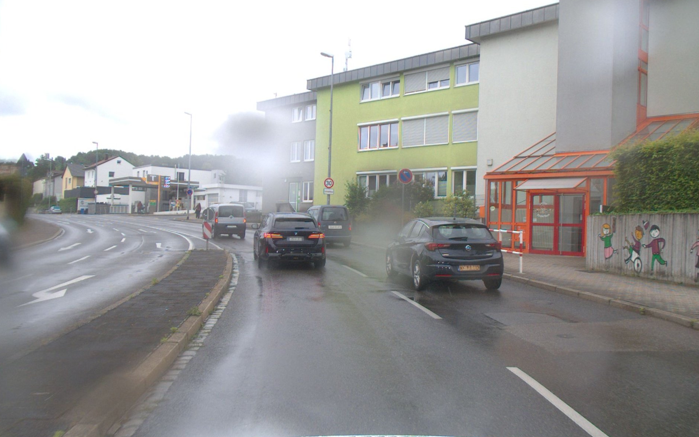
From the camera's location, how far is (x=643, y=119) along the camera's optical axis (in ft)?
82.6

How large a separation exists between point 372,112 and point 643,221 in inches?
1106

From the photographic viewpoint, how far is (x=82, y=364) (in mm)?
5515

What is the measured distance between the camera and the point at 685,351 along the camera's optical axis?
6764mm

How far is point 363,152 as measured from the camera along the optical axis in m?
41.3

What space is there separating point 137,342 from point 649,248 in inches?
469

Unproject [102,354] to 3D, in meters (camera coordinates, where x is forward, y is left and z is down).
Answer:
(6.00, 2.46, 1.29)

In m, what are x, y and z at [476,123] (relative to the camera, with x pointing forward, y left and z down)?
(34.85, -7.40, -5.26)

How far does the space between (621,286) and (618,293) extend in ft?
3.95

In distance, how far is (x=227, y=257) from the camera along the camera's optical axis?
58.9ft

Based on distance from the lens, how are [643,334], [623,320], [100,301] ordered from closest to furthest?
[643,334] < [623,320] < [100,301]

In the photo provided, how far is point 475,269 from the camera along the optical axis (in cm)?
1138

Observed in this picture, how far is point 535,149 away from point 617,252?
11165mm

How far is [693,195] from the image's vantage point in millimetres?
13714

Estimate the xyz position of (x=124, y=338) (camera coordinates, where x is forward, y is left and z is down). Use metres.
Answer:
(6.61, 2.47, 1.26)

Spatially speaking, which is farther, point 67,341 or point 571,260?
point 571,260

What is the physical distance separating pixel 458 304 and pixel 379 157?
29.4 m

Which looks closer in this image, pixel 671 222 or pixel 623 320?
pixel 623 320

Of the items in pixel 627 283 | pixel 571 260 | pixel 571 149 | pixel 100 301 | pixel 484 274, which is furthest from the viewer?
pixel 571 149

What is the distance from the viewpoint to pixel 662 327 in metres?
8.09

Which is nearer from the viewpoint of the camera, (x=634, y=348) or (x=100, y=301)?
(x=634, y=348)

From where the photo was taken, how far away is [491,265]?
11434 mm

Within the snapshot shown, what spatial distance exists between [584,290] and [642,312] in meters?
1.88
